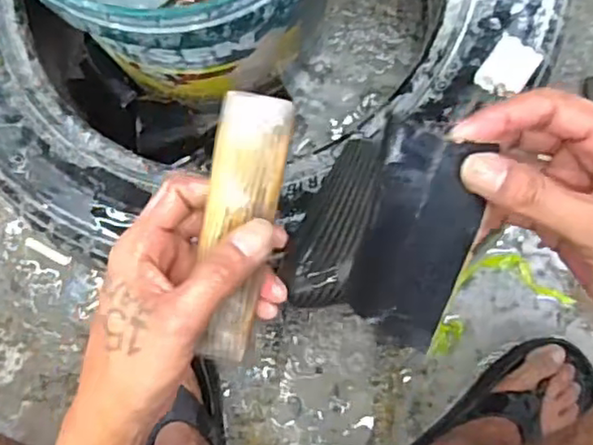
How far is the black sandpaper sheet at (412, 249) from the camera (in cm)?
32.1
